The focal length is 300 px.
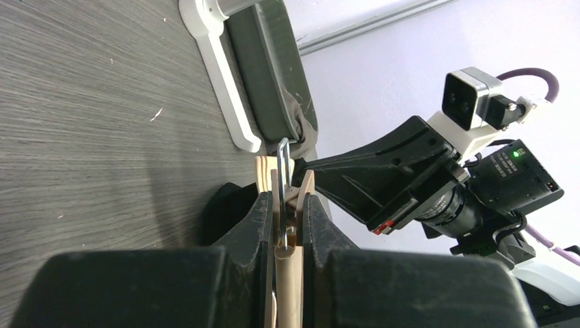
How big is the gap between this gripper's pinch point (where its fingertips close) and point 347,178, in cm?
11.8

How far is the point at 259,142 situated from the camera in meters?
0.419

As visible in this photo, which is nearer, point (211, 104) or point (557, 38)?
point (211, 104)

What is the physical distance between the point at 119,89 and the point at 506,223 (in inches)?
15.23

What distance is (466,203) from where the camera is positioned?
0.291m

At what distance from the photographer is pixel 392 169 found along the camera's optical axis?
252 mm

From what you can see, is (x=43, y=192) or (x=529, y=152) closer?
(x=43, y=192)

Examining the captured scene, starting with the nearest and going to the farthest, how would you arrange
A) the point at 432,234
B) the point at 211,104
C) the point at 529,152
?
the point at 529,152, the point at 432,234, the point at 211,104

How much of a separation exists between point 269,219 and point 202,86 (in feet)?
0.989

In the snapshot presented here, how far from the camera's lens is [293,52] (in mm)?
687

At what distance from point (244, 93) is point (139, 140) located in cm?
26.1

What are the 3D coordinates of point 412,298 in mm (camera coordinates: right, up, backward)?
(13, -14, -31)

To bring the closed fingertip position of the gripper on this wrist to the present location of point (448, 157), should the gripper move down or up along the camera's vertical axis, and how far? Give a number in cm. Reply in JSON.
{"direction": "up", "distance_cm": 2.5}

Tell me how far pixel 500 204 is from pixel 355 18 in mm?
769

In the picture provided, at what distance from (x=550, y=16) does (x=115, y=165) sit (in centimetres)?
108.3

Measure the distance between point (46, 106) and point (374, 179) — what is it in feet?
0.795

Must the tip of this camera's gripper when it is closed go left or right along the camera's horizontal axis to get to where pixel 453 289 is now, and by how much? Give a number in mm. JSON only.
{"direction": "right", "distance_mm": 20}

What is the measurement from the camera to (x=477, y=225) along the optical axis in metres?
0.307

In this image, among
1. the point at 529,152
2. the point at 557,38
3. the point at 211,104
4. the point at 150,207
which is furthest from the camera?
the point at 557,38

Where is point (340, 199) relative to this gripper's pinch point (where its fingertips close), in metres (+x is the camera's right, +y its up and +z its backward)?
(0.048, -0.012, -0.119)

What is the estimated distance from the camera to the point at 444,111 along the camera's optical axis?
272 millimetres

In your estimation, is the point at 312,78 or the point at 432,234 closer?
the point at 432,234

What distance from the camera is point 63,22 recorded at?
20.6 cm

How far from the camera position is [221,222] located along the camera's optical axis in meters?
0.325

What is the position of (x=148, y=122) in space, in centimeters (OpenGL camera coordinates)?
(-12.5, 3.8, -26.1)

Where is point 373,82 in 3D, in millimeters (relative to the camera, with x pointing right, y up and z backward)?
(262, 261, -920)

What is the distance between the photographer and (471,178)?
0.290 m
